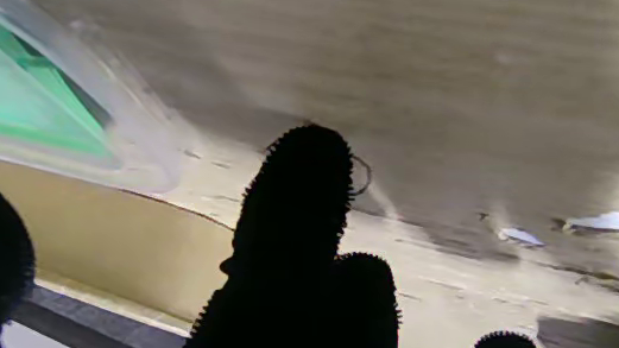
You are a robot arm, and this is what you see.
Determine whether point [380, 54] is located at a distance greater than 5.7cm from the camera. True or false?

true

Of point [513, 70] and point [404, 149], which is a longer way from the camera? Reply in plain English.

Point [404, 149] is further.

between point [120, 342] and point [604, 57] which is further from camera
Reply in plain English.

It would be point [120, 342].

Compute the depth of point [237, 0] in camera coordinates. A rough figure will do. Reply in plain English.

Somewhere near 9cm.

Measure how far point [404, 149] and point [421, 18] are from each other. A rough figure will do. Reply in plain English.

Around 4cm, point to point.

